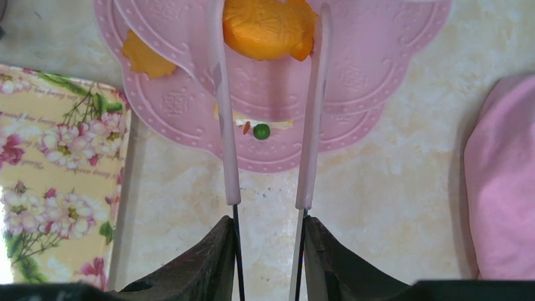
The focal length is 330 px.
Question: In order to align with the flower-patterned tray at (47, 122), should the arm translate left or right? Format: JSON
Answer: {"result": "left"}

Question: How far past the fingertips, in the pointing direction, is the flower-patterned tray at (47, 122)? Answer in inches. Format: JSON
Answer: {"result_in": 4.6}

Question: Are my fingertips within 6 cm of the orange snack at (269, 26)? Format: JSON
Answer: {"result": false}

